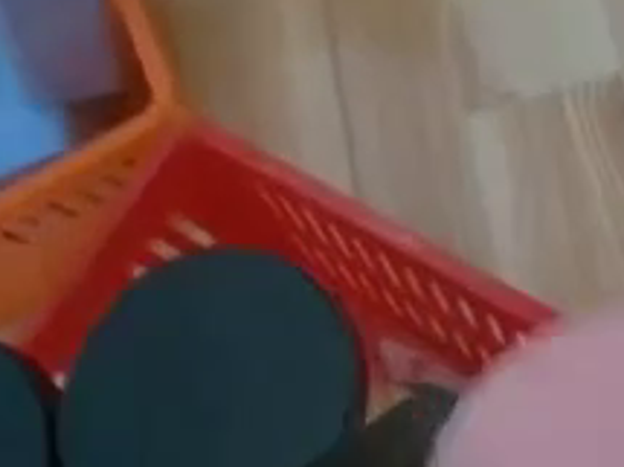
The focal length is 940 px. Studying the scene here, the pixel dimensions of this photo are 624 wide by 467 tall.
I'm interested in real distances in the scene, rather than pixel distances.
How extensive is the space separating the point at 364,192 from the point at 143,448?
133 mm

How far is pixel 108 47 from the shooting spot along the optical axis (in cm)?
26.1

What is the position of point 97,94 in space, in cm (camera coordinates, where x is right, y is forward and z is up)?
(-5.5, 27.5, 3.7)

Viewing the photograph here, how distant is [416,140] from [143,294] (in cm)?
12.7

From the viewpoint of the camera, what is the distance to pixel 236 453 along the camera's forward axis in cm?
13.5

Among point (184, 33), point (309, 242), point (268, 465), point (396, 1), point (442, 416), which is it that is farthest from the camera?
point (184, 33)

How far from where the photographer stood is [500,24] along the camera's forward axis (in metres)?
0.26

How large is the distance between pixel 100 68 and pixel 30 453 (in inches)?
5.45

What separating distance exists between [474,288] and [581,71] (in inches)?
3.89

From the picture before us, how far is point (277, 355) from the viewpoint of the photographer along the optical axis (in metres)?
0.14

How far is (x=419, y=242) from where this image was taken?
0.19 m

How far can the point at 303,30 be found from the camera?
0.29 m

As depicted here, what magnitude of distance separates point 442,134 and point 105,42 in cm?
8.8

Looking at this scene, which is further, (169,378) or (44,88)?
(44,88)

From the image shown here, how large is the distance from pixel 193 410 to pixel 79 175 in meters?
0.10

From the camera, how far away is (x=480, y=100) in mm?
258

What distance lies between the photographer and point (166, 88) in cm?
22.6

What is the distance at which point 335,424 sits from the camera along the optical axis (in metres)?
0.13

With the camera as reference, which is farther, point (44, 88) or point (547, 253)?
point (44, 88)

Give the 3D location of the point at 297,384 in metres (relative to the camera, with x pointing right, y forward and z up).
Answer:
(-0.002, 0.135, -0.021)

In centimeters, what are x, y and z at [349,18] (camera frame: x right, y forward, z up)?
(1.2, 28.5, 6.3)

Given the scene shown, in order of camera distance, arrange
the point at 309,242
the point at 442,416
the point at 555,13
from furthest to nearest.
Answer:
the point at 555,13, the point at 309,242, the point at 442,416

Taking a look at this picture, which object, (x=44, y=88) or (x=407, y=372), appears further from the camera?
(x=44, y=88)
